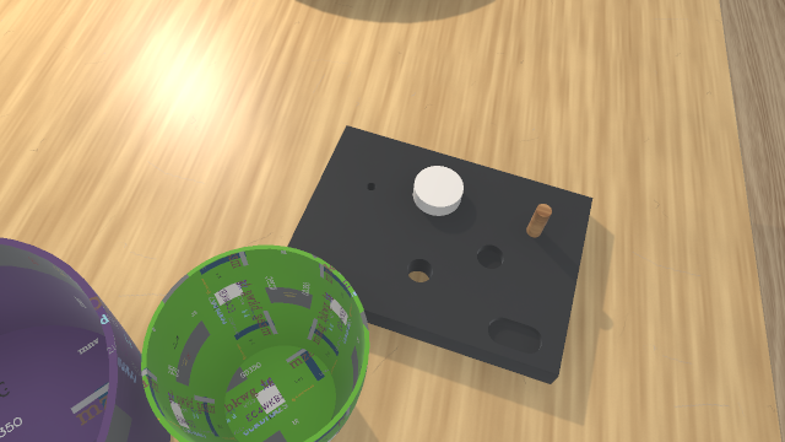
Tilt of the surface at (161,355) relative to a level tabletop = 86 degrees
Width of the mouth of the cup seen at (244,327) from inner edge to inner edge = 0.074 m
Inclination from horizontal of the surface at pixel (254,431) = 0 degrees
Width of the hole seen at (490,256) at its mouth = 0.013 m
